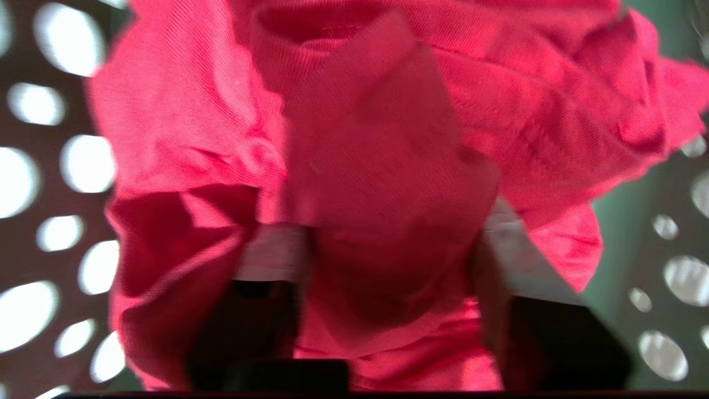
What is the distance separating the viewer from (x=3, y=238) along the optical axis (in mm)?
148
